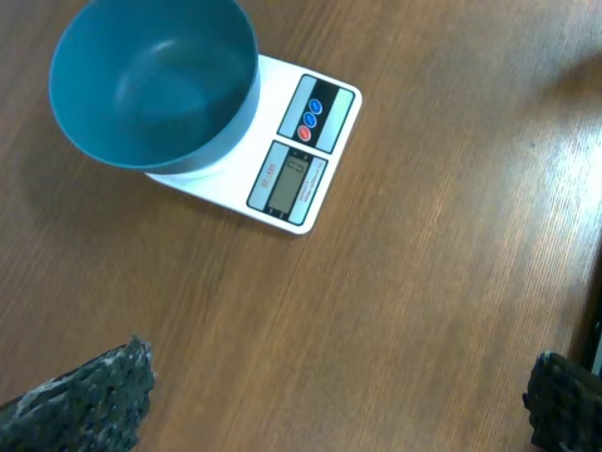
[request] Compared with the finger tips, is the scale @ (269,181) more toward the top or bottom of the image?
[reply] Top.
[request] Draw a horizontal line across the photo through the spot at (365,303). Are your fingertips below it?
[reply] Yep.
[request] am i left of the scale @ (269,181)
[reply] Nope.
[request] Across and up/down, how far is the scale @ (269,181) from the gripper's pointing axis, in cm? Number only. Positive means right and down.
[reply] (-7.2, 5.5)
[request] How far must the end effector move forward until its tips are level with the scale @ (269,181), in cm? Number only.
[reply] 28.3
